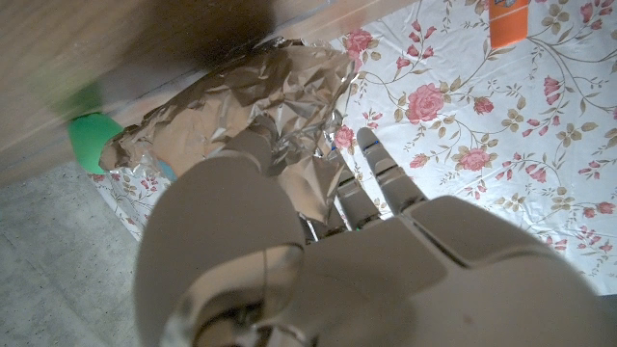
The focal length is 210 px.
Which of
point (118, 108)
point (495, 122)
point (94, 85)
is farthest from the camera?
point (495, 122)

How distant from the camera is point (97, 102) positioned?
25.8 centimetres

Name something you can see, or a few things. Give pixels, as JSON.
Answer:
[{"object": "foil", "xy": [201, 123]}]

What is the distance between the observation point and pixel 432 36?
1.498ft

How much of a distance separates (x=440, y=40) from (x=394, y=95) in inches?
5.07

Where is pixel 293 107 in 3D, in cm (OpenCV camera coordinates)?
(-0.6, -3.9, 12.7)

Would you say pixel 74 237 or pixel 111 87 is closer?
pixel 111 87

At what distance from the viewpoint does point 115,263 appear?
0.852 meters

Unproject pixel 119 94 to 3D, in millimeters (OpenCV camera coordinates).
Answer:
(-225, -94, 261)

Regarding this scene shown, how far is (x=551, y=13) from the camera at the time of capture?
0.416 metres

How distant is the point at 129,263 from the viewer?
2.960ft

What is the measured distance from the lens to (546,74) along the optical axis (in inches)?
17.66

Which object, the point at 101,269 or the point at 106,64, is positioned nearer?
the point at 106,64

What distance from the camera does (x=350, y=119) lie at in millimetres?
545

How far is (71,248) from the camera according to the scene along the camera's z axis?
2.422 feet

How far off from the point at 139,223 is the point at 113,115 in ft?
1.971

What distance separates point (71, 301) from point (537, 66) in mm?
1406
